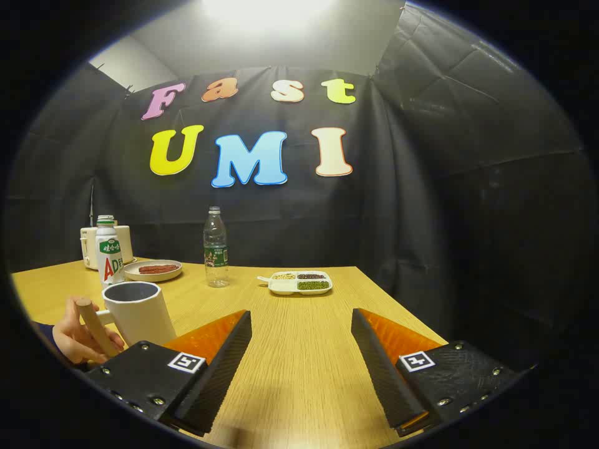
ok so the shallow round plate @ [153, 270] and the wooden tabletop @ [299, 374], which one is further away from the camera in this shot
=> The shallow round plate.
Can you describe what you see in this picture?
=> Your two gripper fingers reach over a wooden table holding a white mug, bottles, a plate and a divided tray, with colorful letters on a black cloth behind and a person's hand at the left.
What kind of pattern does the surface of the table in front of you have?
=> Light wood grain
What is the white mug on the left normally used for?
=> Holding drinks
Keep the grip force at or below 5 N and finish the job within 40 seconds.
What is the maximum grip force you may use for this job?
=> The maximum grip force is 5 N.
